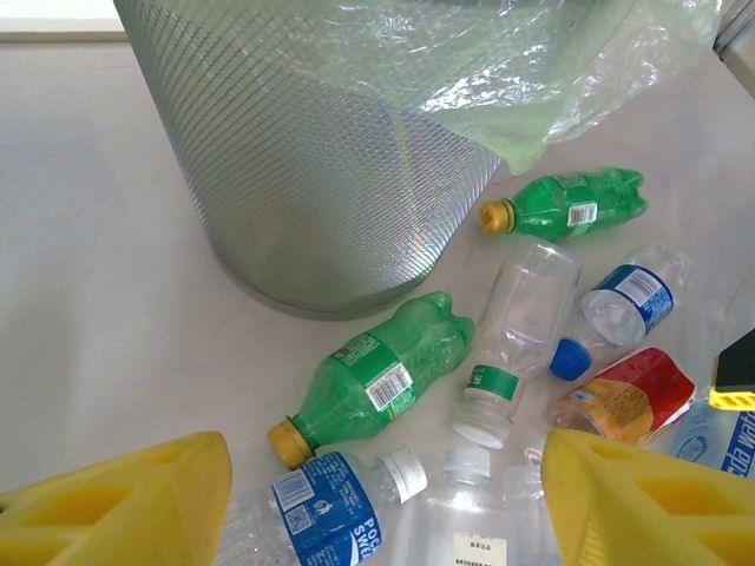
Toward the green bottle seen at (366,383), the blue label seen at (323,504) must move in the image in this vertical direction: up.
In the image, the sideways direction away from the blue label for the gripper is right.
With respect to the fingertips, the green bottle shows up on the left side of the frame.
